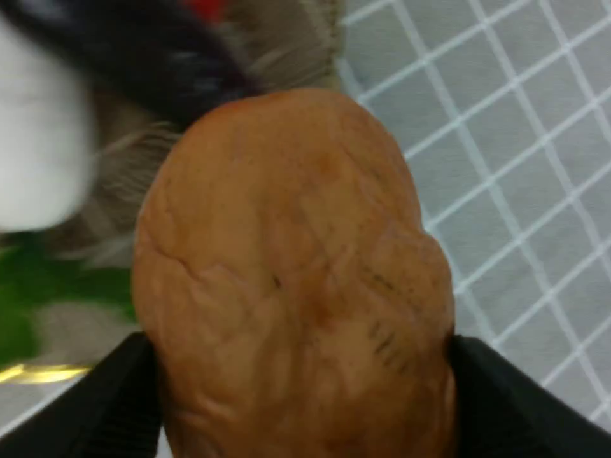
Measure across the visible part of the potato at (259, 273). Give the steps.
Physical size ≈ 6.0 cm
Edge pixels: (133, 273), (450, 273)
Apparent size = 450 − 133 = 317 px
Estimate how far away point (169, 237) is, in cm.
10.3
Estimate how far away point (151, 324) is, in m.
0.104
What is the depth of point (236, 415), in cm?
8.8
